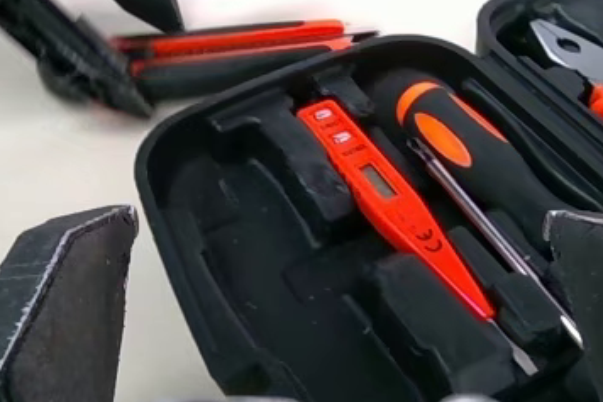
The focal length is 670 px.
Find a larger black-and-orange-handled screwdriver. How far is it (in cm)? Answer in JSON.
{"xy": [410, 97], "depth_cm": 25.4}
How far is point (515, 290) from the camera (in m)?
0.196
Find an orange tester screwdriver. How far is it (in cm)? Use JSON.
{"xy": [387, 199], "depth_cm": 22.3}
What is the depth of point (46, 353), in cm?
6.7
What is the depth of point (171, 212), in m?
0.223
